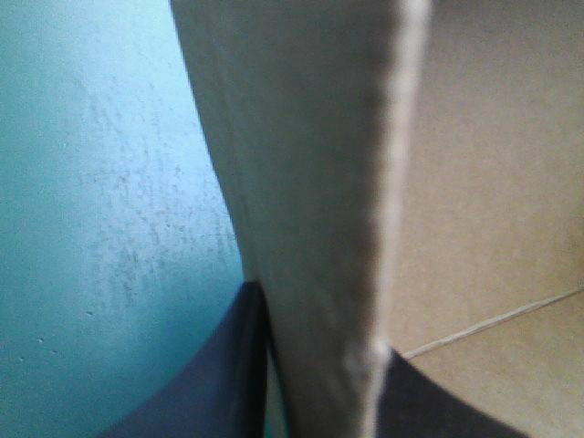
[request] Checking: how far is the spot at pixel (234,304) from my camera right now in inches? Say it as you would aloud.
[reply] Four inches
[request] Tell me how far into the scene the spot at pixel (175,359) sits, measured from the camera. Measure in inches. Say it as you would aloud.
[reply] Twelve inches
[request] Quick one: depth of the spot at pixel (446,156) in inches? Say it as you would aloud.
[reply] Seven inches
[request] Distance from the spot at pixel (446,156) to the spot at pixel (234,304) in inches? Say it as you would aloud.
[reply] Five inches
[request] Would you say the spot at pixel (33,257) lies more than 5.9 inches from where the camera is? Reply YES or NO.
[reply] YES
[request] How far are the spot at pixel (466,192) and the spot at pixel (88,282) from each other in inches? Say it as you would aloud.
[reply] Nine inches
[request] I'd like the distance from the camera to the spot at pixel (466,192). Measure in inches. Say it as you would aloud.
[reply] Eight inches
